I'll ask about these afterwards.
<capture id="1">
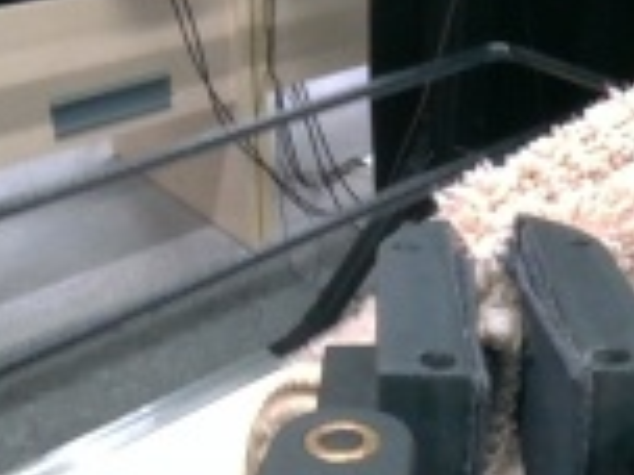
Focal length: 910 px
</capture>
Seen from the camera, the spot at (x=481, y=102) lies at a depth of one hundred forty-nine centimetres.
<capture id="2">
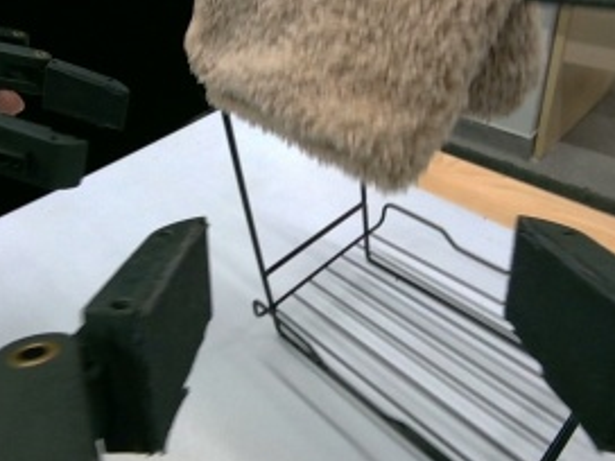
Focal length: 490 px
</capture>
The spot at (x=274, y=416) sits thirty-three centimetres from the camera.
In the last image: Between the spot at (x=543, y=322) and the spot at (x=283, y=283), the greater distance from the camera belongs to the spot at (x=283, y=283).
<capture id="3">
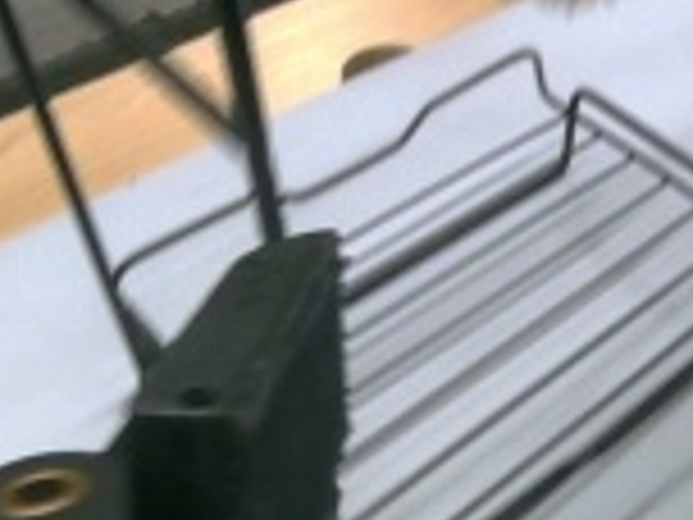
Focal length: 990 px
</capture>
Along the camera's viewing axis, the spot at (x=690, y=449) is thirty-two centimetres out.
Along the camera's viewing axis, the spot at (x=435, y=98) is forty-six centimetres out.
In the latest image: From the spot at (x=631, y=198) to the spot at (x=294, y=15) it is twenty-two centimetres.
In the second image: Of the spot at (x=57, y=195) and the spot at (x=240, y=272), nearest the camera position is the spot at (x=240, y=272).
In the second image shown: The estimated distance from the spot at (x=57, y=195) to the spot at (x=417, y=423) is forty-seven centimetres.
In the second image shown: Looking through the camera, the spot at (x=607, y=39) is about one hundred twenty-three centimetres away.
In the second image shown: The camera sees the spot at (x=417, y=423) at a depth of thirty-two centimetres.
